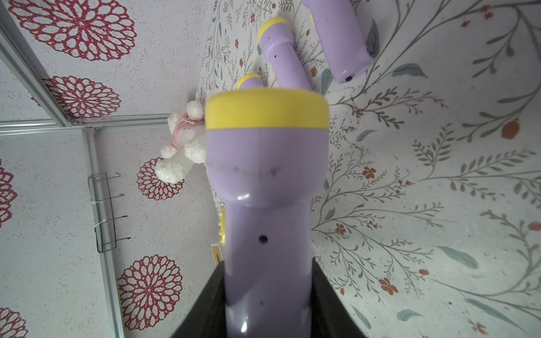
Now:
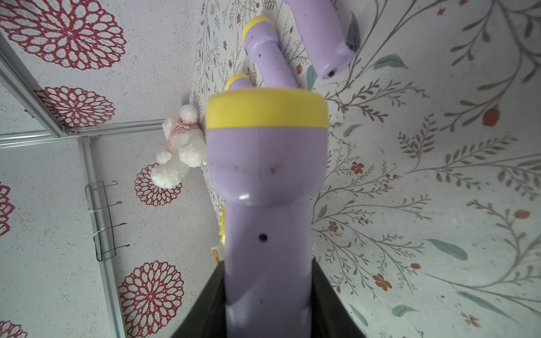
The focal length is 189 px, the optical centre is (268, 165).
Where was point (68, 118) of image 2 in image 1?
[74, 108]
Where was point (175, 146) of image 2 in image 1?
[179, 141]
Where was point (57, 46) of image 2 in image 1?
[68, 36]
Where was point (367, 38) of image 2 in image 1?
[387, 45]
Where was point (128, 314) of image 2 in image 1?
[127, 306]
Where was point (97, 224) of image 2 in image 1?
[98, 215]
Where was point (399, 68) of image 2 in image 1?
[419, 77]
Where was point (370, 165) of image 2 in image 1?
[382, 170]
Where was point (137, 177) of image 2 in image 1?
[139, 170]
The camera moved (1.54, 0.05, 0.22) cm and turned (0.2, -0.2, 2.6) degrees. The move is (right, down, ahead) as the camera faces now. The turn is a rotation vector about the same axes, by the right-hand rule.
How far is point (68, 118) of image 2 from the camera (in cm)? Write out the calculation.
In image 1: (74, 108)
Lens distortion: small
With the camera's turn undone = (74, 108) rotated by (-0.2, 0.2, -2.6) degrees = (73, 118)
Parallax in x = 73 − 68 = 5 px, too small to triangulate
Depth by eye ≈ 63.0 cm
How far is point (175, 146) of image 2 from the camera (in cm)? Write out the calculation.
In image 1: (179, 141)
Lens distortion: small
With the camera's turn undone = (179, 141) rotated by (-0.2, 0.2, -2.6) degrees = (179, 146)
Parallax in x = 179 − 175 = 4 px, too small to triangulate
Depth by eye ≈ 60.6 cm
